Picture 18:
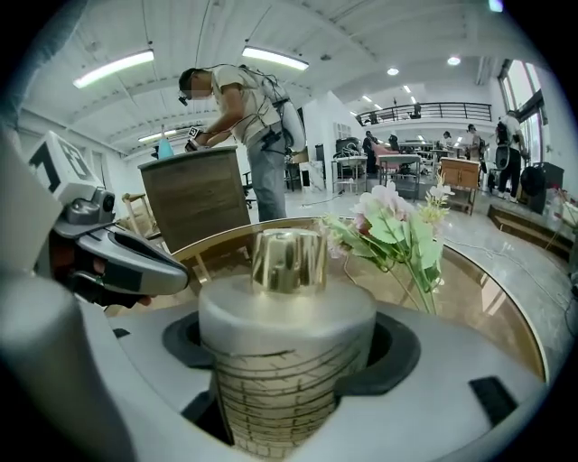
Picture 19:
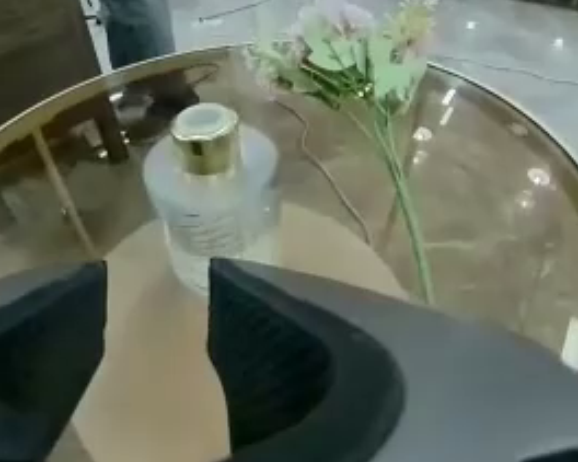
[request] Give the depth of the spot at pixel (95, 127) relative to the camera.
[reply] 399 millimetres
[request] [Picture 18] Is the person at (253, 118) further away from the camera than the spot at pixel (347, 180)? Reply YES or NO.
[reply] NO
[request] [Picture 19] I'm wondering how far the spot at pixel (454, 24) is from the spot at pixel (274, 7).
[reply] 1135 millimetres
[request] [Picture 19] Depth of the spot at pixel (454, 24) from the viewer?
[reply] 1552 millimetres
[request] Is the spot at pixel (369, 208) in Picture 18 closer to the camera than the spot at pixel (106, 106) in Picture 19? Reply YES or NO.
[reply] YES
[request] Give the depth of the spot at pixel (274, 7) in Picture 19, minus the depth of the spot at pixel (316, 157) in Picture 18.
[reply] -1500 millimetres
